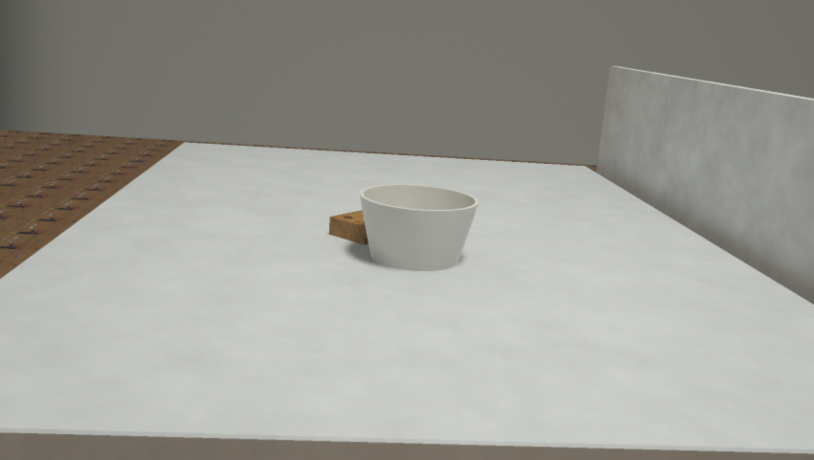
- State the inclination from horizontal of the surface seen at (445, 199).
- 78 degrees
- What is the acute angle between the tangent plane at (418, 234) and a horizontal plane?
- 77 degrees
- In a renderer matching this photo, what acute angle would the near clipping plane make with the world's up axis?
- 15 degrees
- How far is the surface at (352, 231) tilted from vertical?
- 0 degrees
